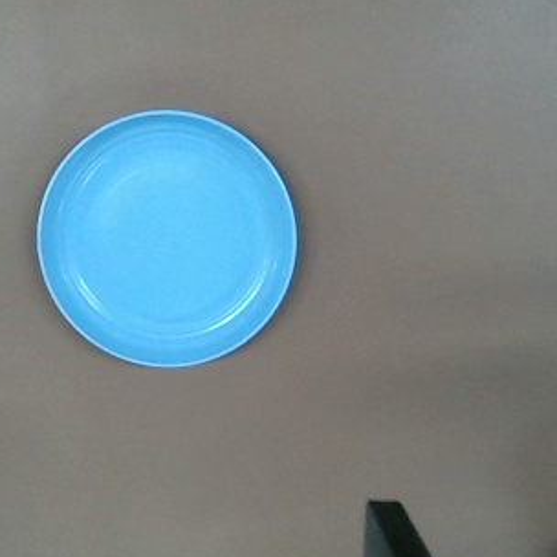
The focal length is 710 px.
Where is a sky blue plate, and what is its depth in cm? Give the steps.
Position in the image: (167, 237)
Edges: (35, 239), (297, 239)
Size in the image = 297 - 35 = 262 px
True size ≈ 20.3 cm
Depth = focal length · true size / size in the image = 710 · 20.3 / 262 = 55.0 cm
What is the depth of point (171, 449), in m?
0.600
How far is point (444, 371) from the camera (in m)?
0.585
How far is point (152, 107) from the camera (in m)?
0.554
